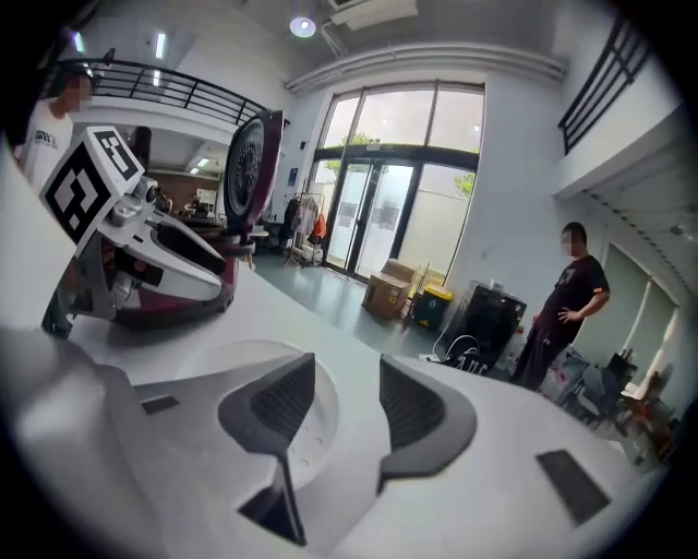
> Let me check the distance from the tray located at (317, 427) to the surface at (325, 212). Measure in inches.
148.2 in.
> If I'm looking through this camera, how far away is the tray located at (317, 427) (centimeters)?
17.0 cm.
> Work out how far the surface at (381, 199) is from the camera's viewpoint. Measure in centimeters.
286.5 cm.
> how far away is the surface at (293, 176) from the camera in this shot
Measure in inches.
140.7 in.
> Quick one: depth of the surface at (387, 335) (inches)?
69.8 in.
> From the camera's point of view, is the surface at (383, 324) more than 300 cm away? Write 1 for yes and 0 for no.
0
